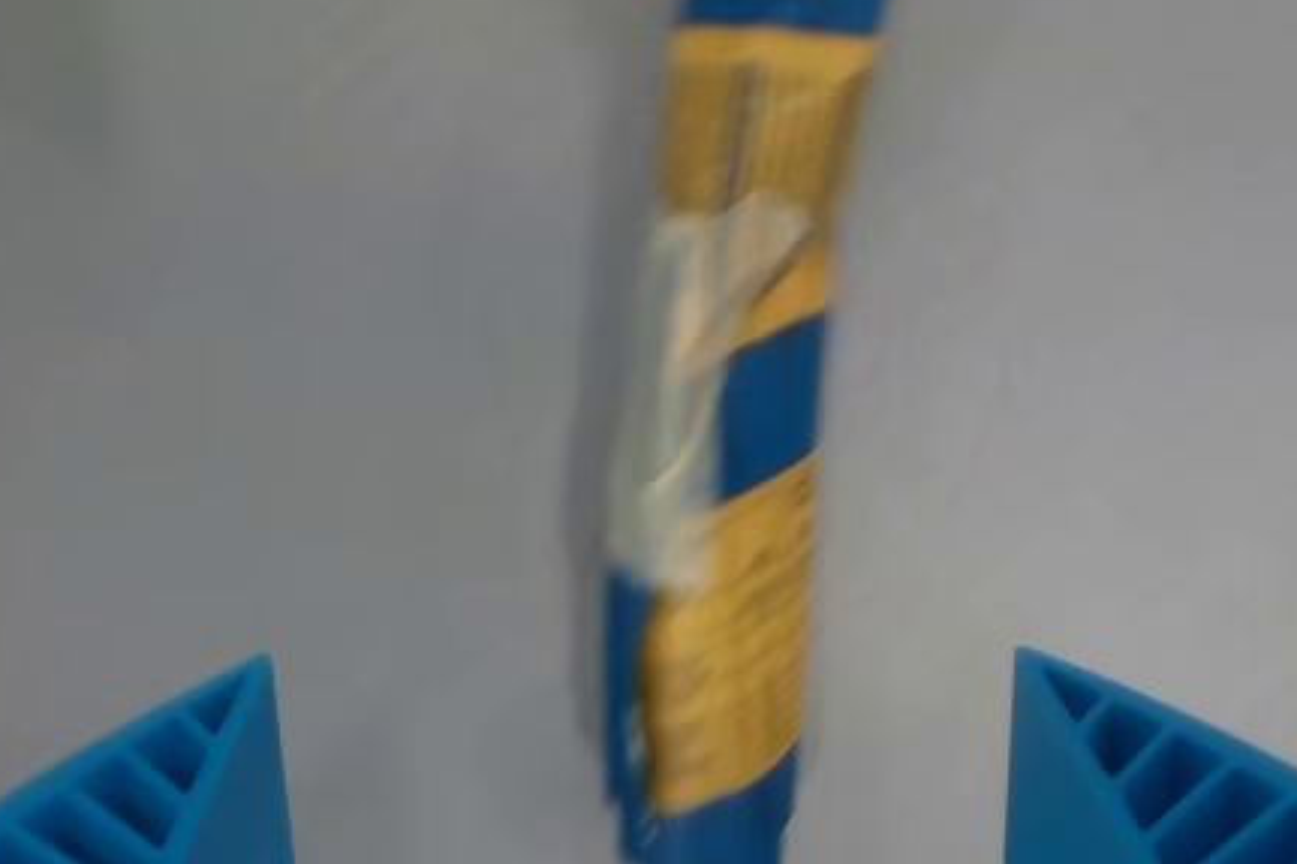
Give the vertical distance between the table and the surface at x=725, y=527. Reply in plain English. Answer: Measured up from the table, the surface at x=725, y=527 is at 3 centimeters.
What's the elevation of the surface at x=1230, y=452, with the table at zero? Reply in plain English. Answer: Relative to the table, the height of the surface at x=1230, y=452 is 0 centimeters.
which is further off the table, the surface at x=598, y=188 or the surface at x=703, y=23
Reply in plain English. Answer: The one that's higher is the surface at x=703, y=23.
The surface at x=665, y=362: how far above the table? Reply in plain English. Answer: Measured up from the table, the surface at x=665, y=362 is at 4 centimeters.
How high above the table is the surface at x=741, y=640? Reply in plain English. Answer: The surface at x=741, y=640 is 3 centimeters above the table.
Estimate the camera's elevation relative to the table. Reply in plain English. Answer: The camera is 30 centimeters above the table.
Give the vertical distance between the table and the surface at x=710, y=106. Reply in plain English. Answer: The surface at x=710, y=106 is 3 centimeters above the table.
